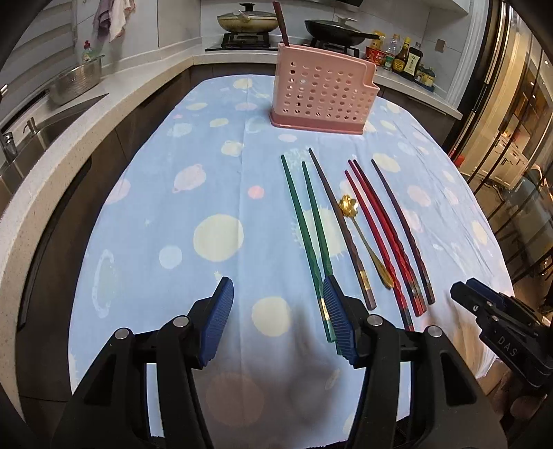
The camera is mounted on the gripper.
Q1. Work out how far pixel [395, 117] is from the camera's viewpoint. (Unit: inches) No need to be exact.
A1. about 19 inches

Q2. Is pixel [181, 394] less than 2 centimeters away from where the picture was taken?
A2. no

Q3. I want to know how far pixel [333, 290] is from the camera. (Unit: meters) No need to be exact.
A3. about 0.10 meters

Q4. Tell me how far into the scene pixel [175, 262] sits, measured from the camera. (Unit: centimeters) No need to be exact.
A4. about 18 centimeters

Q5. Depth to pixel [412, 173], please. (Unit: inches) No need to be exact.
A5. about 12 inches

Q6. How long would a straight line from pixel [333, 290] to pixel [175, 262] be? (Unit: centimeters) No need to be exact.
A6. about 15 centimeters

